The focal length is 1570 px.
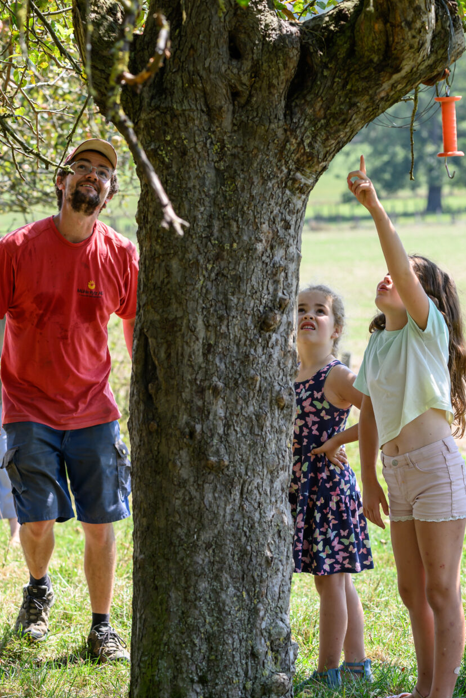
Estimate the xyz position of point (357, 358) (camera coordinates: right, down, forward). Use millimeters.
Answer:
(2864, 214, 36203)

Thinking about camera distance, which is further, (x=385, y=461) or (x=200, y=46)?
(x=385, y=461)

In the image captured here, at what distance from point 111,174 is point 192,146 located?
9.49 feet

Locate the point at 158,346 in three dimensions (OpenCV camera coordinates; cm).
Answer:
(-24, -1, 502)

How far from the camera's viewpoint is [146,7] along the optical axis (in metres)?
7.40

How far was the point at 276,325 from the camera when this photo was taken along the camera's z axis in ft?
16.5

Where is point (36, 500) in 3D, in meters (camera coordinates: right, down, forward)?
(-0.91, 0.71, 7.30)

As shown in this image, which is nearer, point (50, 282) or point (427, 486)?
point (427, 486)

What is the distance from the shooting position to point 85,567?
24.6 feet

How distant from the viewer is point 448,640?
557 cm

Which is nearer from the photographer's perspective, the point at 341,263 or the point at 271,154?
the point at 271,154

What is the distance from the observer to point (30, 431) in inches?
288

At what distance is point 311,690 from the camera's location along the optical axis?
238 inches

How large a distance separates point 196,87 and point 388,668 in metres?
3.01

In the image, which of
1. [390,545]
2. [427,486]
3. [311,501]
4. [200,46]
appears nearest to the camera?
[200,46]

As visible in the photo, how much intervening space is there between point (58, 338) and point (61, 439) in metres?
0.49

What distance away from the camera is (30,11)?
23.3ft

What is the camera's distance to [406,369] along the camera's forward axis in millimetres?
6000

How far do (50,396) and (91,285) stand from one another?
586 mm

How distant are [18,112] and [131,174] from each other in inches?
301

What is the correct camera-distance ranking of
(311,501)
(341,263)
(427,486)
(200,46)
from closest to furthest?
(200,46) → (427,486) → (311,501) → (341,263)

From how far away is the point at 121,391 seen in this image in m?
18.6

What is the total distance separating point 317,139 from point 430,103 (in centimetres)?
85
